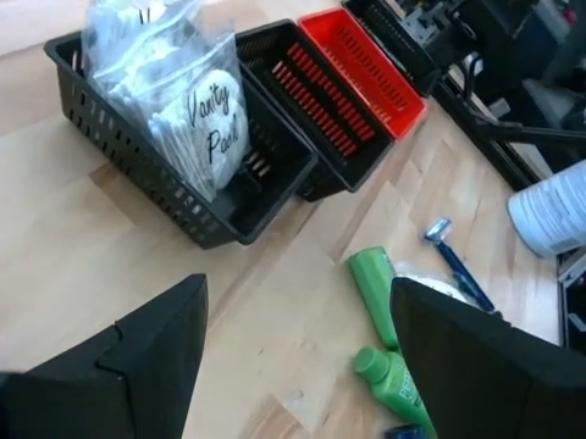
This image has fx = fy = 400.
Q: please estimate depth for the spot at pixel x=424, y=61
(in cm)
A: About 56.4 centimetres.
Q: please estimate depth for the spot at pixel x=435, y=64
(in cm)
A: About 59.7 centimetres.
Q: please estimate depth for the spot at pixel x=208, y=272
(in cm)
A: About 25.7 centimetres.
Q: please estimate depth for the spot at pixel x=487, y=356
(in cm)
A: About 7.0 centimetres.
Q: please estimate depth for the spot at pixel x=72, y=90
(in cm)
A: About 21.0 centimetres.
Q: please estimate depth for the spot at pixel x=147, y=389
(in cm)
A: About 6.5 centimetres.
